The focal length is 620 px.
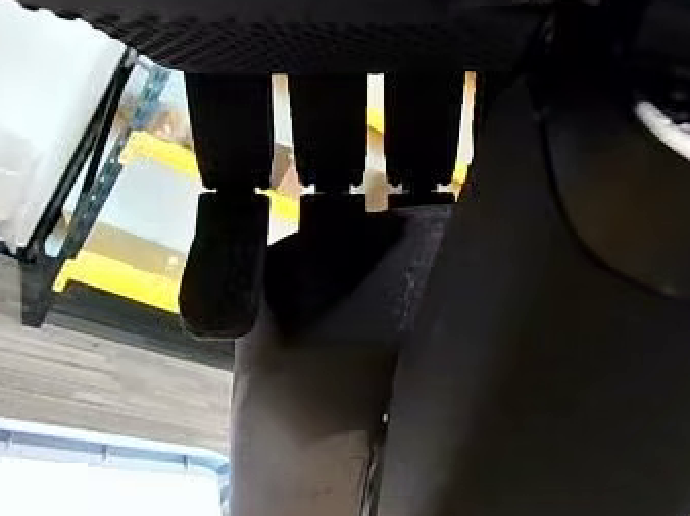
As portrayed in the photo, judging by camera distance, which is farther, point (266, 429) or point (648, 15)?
point (266, 429)

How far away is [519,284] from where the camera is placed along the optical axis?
63mm

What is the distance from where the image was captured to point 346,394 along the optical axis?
0.379 ft

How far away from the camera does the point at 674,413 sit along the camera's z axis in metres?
0.064

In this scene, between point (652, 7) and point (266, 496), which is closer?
point (652, 7)

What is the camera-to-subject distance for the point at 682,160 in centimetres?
5.1

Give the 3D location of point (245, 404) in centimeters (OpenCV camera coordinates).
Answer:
(-2.0, 2.9, 13.1)

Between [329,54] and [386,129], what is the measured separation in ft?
0.206

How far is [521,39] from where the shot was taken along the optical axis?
0.085m

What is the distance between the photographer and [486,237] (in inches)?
2.76

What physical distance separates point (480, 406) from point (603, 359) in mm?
15

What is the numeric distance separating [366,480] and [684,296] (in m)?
0.075

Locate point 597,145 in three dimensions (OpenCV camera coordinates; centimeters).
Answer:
(2.3, -1.0, 5.5)

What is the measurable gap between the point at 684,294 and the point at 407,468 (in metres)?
0.048

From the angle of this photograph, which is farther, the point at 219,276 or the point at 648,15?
the point at 219,276

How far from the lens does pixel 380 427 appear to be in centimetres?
11.2

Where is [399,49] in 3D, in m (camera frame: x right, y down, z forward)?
(0.008, -0.032, 0.092)

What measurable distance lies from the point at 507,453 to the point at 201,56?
72 millimetres

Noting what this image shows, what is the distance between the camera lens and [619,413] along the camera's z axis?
0.065 meters

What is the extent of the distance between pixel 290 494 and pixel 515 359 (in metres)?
0.075

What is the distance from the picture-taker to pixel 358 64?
97 mm
